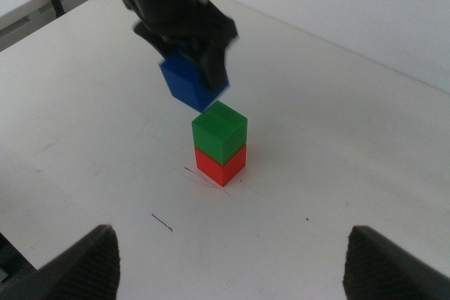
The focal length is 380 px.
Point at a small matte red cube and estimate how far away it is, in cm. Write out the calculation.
Pixel: (222, 173)
Edges: (197, 167), (244, 165)
Apparent size = √((244 - 197)² + (167 - 165)²) = 47 px
Actual size ≈ 6.6 cm
Depth = focal length × actual size / apparent size = 380 × 6.6 / 47 = 53.4 cm
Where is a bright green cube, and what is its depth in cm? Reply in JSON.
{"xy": [219, 125], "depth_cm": 45.0}
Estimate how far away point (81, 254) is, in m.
0.094
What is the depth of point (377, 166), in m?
0.535
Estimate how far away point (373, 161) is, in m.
0.540
